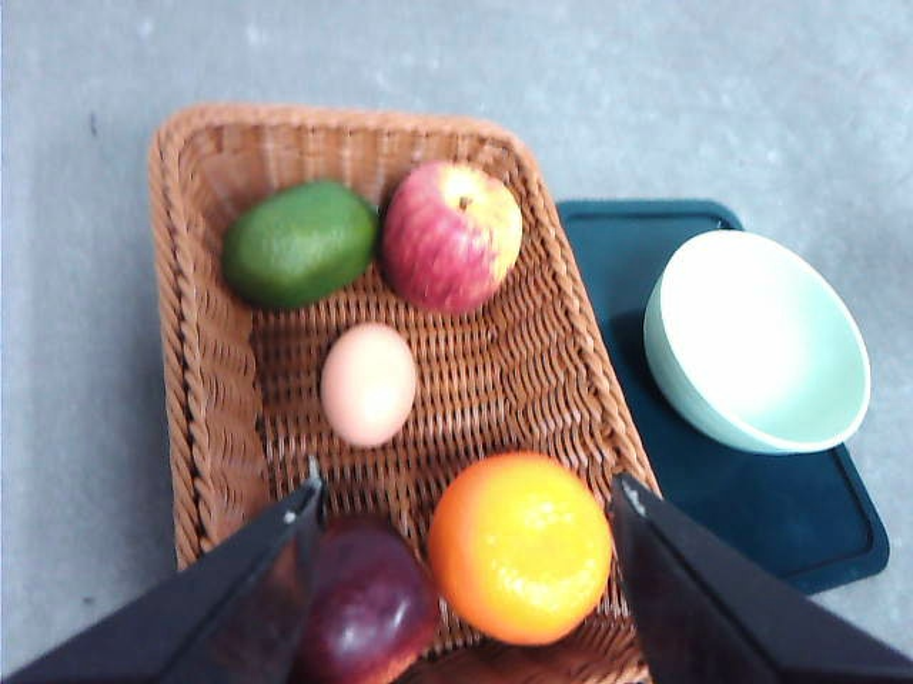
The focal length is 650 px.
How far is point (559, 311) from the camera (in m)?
0.337
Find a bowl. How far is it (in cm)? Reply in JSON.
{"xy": [756, 348], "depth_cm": 42.7}
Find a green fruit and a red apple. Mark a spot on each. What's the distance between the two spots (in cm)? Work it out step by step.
Green fruit: at (303, 242), depth ≈ 29.8 cm
Red apple: at (454, 221), depth ≈ 30.8 cm
Difference across the image ≈ 7.0 cm
Depth difference = 30.8 − 29.8 = 1.0 cm
Distance = √(difference across the image² + depth difference²) = √(7.0² + 1.0²) = 7.1 cm
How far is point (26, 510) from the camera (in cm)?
27.1
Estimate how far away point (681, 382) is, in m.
0.352
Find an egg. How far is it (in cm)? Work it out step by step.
Position in the image: (368, 366)
Edge pixels: (368, 324), (368, 446)
Size in the image = 446 − 324 = 122 px
Actual size ≈ 5.8 cm
Depth = focal length × actual size / size in the image = 650 × 5.8 / 122 = 30.9 cm
